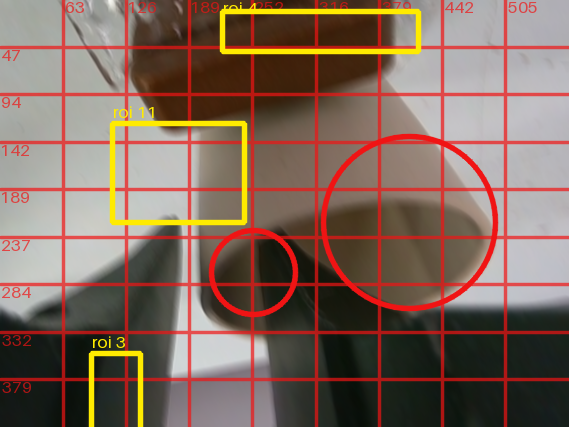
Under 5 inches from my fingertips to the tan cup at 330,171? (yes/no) Yes
